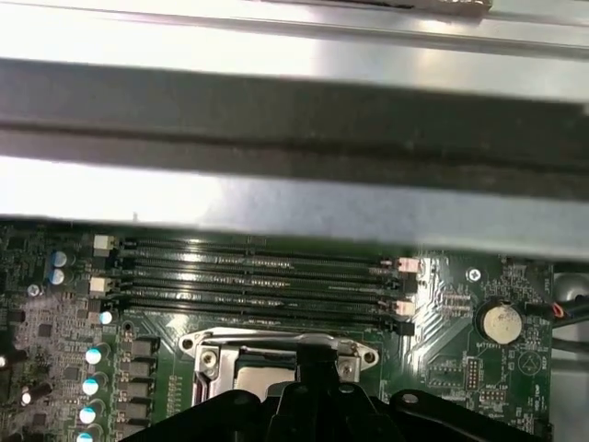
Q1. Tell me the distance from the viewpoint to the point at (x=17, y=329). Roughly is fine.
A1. Around 7 inches.

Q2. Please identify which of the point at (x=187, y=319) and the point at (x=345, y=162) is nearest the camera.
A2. The point at (x=345, y=162).

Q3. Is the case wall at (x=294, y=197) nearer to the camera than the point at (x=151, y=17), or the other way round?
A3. The case wall at (x=294, y=197).

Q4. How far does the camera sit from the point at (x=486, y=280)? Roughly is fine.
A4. Around 8 inches.

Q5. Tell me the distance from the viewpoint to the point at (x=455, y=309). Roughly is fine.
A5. Around 7 inches.

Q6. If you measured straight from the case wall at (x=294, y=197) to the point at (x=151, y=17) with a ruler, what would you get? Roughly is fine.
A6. Around 9 inches.

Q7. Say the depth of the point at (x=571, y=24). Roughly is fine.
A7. Around 9 inches.

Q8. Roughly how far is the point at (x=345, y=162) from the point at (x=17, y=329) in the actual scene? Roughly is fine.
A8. Around 8 inches.

